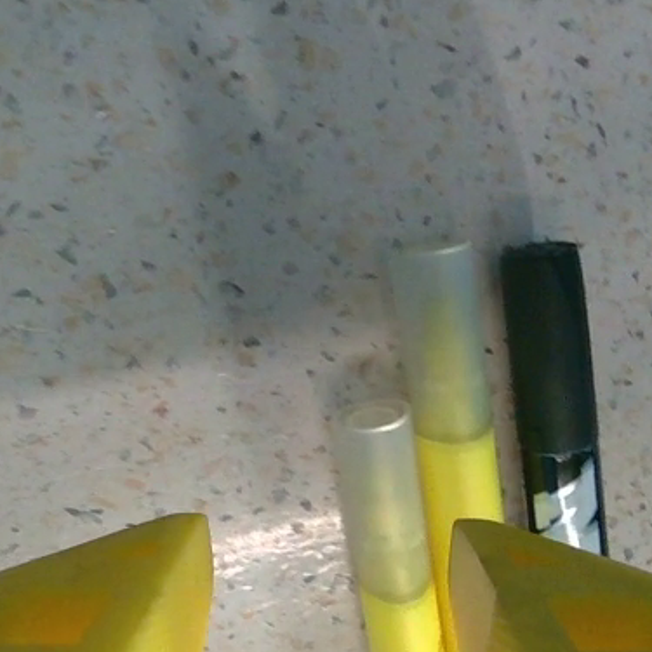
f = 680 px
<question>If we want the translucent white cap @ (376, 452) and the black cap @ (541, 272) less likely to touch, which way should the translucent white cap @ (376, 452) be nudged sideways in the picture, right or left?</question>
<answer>left</answer>
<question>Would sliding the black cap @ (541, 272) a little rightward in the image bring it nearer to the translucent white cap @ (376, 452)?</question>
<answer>no</answer>
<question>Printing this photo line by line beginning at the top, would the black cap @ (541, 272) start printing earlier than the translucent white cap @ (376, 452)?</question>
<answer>yes</answer>
